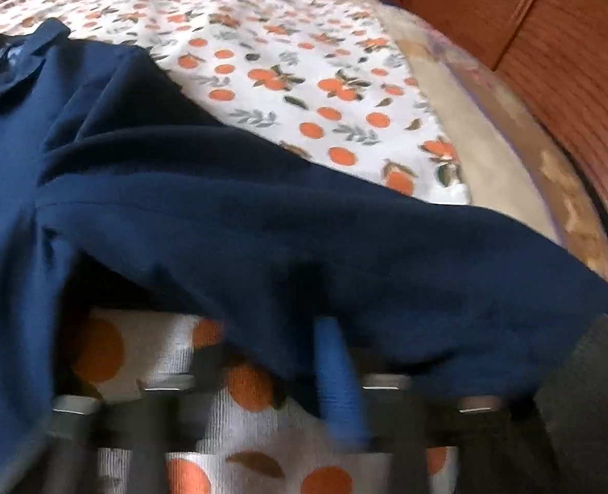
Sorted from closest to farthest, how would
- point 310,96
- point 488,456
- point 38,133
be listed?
1. point 488,456
2. point 38,133
3. point 310,96

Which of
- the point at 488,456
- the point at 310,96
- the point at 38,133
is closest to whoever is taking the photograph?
the point at 488,456

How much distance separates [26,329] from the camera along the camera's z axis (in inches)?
3.23

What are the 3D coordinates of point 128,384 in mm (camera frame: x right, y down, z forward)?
(-67, 54, 102)

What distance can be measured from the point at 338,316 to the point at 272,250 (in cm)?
3.5

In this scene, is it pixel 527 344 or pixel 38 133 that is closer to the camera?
pixel 527 344

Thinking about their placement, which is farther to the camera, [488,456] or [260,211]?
[260,211]

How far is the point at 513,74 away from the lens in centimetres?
52.2

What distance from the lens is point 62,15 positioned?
28.4cm

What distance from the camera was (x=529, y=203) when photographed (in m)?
0.223

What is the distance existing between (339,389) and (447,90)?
354 millimetres

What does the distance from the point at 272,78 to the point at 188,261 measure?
0.233 meters

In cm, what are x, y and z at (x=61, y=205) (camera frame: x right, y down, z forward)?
(-9.5, -1.6, 9.8)

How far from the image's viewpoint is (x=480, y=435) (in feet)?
0.186

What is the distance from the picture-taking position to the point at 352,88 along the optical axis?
0.927 ft

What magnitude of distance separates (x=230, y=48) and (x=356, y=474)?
37.3cm

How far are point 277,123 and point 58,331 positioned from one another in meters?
0.196

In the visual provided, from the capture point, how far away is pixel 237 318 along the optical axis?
0.340 ft

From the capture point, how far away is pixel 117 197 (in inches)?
3.99

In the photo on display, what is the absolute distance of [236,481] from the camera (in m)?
0.093

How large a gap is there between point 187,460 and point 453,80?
1.443ft

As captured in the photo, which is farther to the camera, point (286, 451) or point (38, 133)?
point (38, 133)

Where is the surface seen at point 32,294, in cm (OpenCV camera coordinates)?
(-10.3, 1.9, 8.7)
